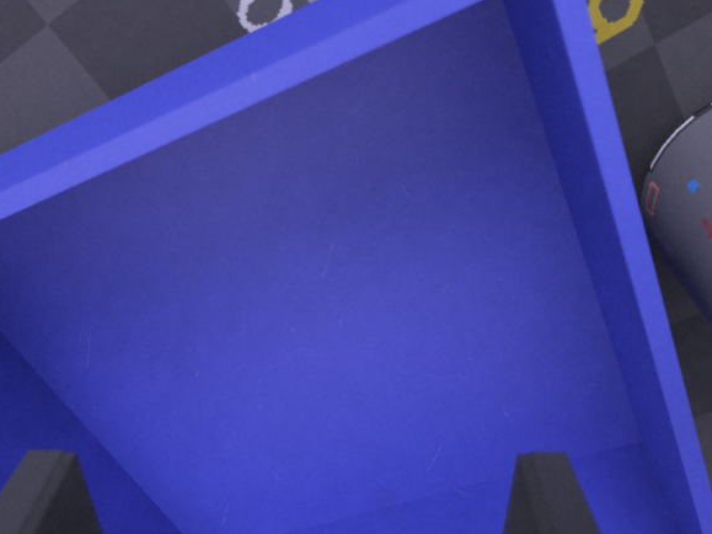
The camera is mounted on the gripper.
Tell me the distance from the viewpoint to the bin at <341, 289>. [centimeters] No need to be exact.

Somewhere near 23 centimeters.

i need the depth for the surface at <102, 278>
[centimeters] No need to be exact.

It's roughly 23 centimeters from the lens.

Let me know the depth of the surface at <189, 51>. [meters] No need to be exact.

Roughly 0.19 meters from the viewpoint.

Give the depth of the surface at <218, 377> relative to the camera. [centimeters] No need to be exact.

About 25 centimeters.

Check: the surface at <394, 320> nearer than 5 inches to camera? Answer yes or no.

no

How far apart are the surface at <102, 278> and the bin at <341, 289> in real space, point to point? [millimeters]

Around 88 millimeters.

